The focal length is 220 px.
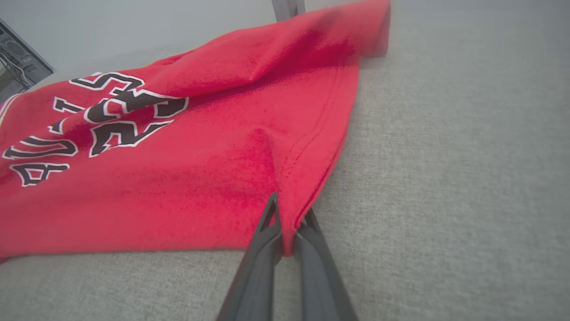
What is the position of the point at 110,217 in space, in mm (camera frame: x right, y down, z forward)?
(-109, 24, 135)

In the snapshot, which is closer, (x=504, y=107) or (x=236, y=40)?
(x=504, y=107)

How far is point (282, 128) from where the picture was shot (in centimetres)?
13.9

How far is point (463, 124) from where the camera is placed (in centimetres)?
12.1

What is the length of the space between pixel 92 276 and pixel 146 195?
0.053 metres

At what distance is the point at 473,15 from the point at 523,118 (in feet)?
0.479

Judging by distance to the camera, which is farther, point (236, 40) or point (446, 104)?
point (236, 40)

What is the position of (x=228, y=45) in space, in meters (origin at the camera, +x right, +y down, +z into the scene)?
(-0.043, -0.101, 0.166)

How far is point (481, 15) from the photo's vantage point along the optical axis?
18.9 centimetres

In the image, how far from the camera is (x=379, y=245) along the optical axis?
0.311ft

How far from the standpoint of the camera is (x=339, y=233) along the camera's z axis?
10.1cm

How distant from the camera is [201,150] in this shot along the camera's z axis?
0.143 m

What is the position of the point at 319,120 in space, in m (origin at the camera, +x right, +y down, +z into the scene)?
(0.021, -0.036, 0.137)

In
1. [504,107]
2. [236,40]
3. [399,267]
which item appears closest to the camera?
[399,267]

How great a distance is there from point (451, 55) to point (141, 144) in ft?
0.783

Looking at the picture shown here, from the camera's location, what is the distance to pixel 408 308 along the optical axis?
0.265 feet

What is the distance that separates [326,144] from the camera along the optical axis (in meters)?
0.123

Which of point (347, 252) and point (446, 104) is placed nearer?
point (347, 252)

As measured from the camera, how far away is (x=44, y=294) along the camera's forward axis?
4.92 inches

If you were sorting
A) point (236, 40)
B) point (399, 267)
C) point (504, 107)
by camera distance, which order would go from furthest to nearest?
point (236, 40)
point (504, 107)
point (399, 267)

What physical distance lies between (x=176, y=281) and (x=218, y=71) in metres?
0.144

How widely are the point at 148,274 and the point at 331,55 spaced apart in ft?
0.609

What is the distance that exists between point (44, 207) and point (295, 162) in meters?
0.182
